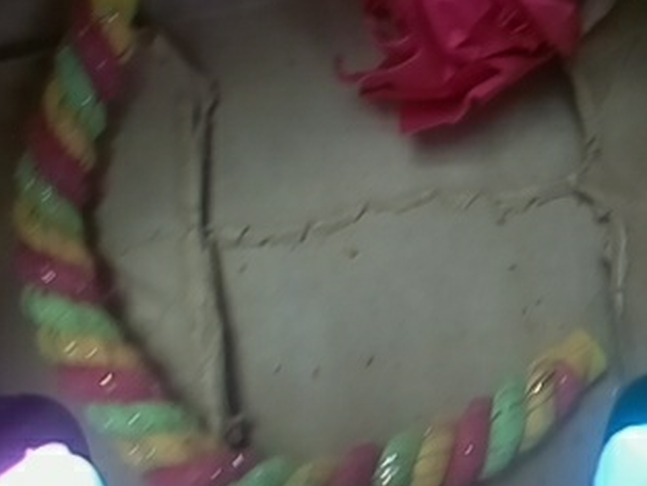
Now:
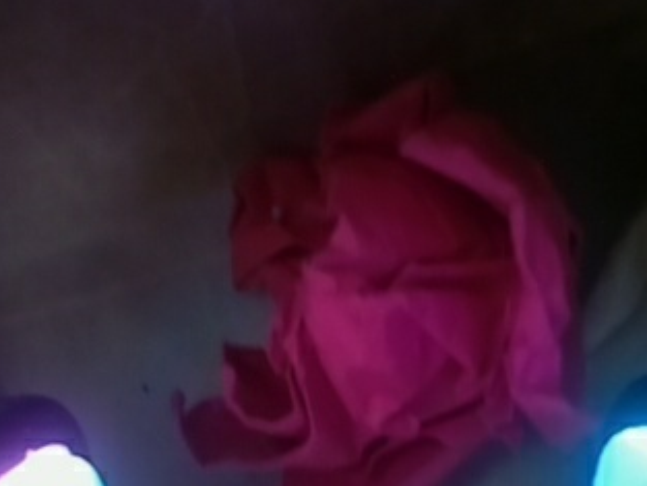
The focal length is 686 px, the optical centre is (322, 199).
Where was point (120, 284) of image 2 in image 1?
out of view
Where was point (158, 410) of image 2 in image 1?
[301, 75]
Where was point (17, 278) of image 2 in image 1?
out of view
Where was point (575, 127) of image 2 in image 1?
out of view
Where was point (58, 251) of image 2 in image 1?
out of view
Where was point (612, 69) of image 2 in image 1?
out of view
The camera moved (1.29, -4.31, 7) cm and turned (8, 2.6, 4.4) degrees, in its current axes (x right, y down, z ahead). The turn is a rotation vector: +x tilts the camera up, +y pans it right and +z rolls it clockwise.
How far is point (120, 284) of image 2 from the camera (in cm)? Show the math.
Match in image 1: out of view, so can't triangulate
Depth ≈ 12.1 cm
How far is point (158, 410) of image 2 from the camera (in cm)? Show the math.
Match in image 1: (301, 75)
Lens distortion: small
Corrected for the turn = (301, 75) rotated by (-8, -2.6, -4.4) degrees = (265, 175)
Parallax in y = 175 - 410 = -235 px
Pixels from centre = 175 - 199 = -24 px
Depth = (focal length · move down - pixels from centre · move ahead) / parallax = (686 · (-4.31) - (-24) · 7) / (-235) = (-2956.66 - (-168)) / (-235) = -2788.66 / (-235) = 11.9 cm
